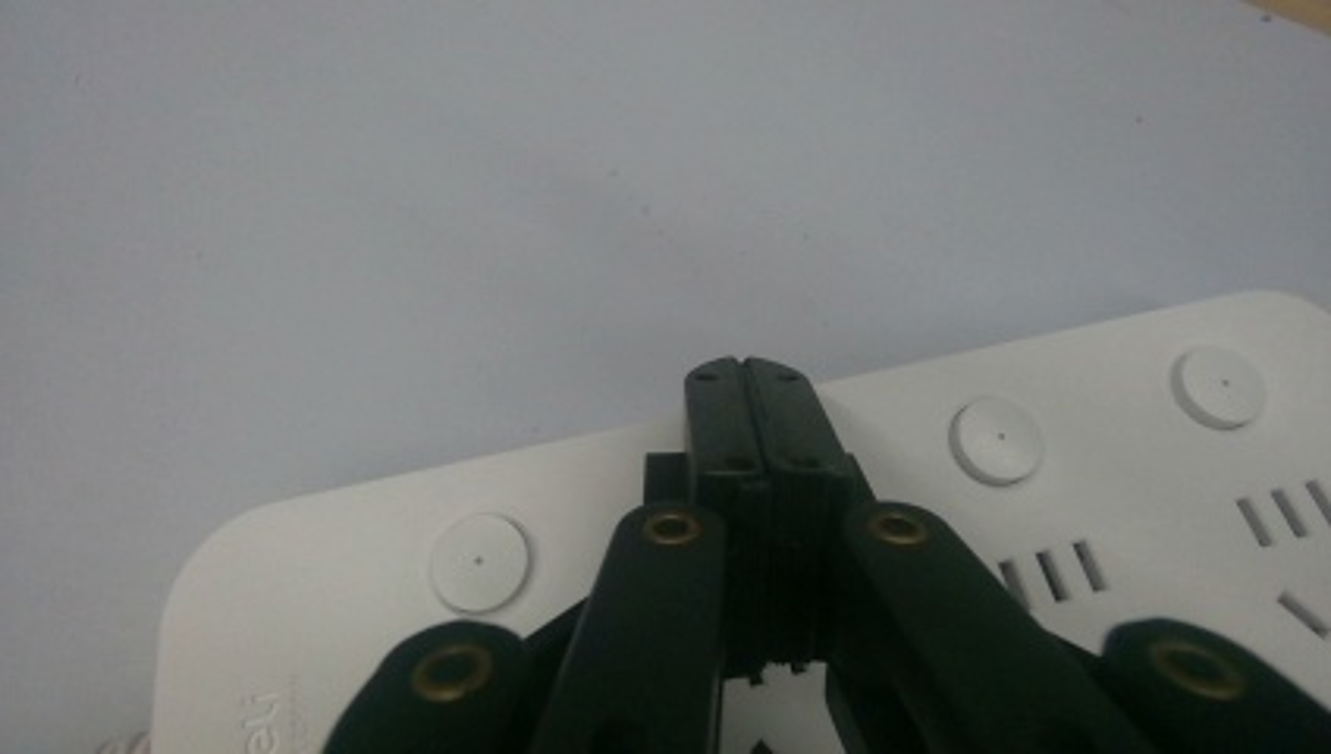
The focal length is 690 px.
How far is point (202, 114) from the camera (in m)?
0.173
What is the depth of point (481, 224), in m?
0.163
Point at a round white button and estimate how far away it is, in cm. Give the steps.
Pixel: (478, 557)
Opposite edges: (431, 563), (528, 563)
Size in pixels = 528 - 431 = 97 px
Real size ≈ 1.4 cm
Distance from the camera = focal length × real size / size in pixels = 690 × 1.4 / 97 = 10.0 cm
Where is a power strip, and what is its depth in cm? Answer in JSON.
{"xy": [1112, 447], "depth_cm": 11.3}
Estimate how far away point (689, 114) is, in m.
0.178
